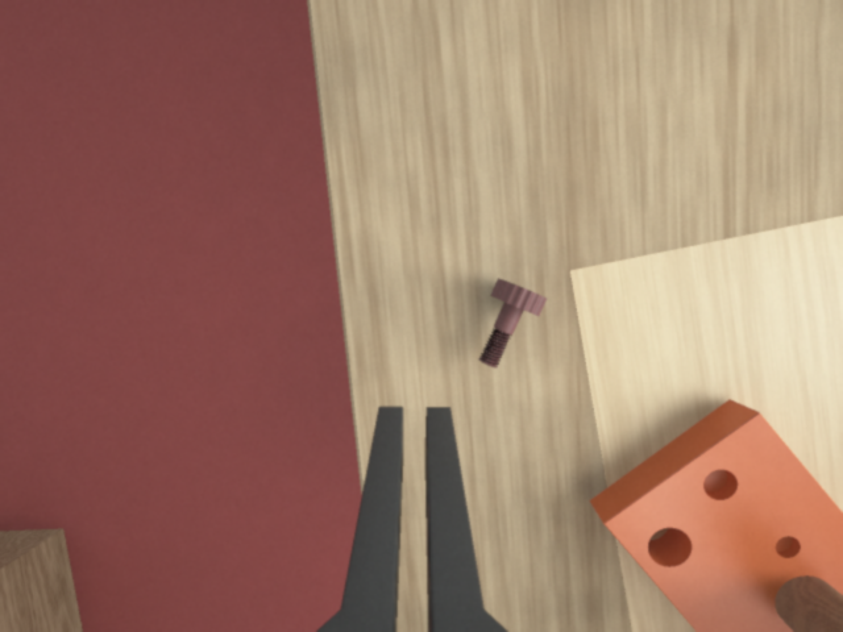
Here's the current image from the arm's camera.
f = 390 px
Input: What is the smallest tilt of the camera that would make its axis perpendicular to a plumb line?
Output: About 83 deg
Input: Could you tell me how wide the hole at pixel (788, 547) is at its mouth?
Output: About 0.4 inches
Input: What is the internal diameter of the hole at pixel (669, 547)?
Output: About 0.8 inches
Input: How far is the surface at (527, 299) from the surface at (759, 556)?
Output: About 6.2 inches
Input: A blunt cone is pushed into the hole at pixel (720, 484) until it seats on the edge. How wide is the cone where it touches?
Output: About 0.6 inches
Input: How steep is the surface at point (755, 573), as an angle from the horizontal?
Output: About 0 deg
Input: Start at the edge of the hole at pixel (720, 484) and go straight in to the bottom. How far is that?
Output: About 0.3 inches
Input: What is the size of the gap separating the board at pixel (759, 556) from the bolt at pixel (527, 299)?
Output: About 3.4 inches
